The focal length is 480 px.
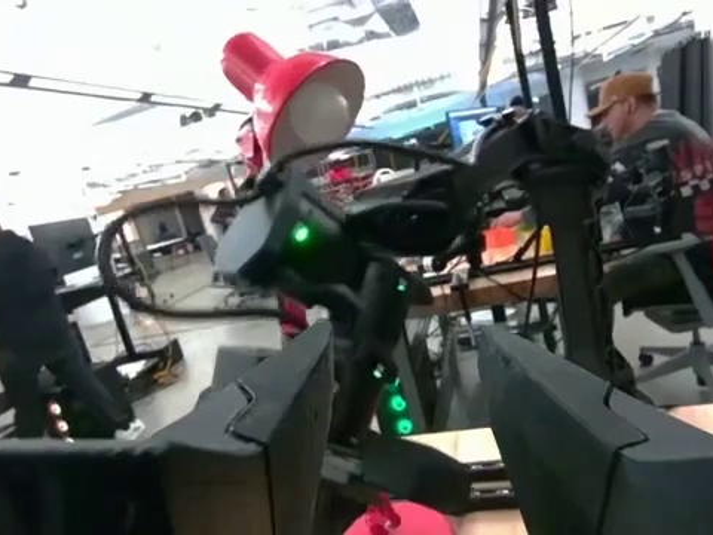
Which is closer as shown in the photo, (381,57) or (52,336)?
(52,336)

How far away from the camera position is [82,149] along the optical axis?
4615 mm

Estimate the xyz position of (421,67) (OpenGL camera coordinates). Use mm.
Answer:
(618, 1901, -4567)

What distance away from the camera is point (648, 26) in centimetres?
435.0

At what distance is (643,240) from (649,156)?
11.74 inches

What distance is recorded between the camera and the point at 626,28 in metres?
4.393

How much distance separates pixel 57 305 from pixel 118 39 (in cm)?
212.5

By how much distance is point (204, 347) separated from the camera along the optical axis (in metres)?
4.558

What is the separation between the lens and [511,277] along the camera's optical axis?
1576mm

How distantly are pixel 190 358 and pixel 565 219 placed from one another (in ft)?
14.020

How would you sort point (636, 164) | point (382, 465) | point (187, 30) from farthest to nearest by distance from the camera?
point (187, 30)
point (636, 164)
point (382, 465)

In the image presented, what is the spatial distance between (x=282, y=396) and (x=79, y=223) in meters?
4.578

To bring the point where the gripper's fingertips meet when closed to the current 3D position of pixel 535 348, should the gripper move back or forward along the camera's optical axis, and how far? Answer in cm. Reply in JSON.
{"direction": "back", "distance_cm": 1.9}

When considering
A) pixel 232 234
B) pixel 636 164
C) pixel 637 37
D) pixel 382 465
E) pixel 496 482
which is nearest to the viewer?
pixel 382 465

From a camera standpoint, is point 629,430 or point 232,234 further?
point 232,234

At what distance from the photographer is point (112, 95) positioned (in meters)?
4.247

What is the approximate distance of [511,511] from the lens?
1.922 ft

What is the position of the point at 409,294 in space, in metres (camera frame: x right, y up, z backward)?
(0.036, -0.019, -0.326)

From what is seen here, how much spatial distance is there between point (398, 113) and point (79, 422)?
365.7cm

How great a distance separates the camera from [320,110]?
437 mm

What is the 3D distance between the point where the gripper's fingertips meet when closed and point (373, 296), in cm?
19.9

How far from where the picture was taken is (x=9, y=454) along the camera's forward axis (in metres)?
0.035

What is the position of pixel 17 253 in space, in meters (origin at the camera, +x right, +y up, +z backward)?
(-2.013, 0.084, -2.881)

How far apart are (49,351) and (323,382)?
347.6 centimetres

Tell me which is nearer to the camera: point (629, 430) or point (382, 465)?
point (629, 430)

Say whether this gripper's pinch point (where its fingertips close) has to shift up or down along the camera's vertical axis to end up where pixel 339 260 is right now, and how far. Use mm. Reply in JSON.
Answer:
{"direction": "up", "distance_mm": 24}

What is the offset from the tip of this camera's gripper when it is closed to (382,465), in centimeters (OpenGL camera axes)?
(0.0, -7.9, -13.0)
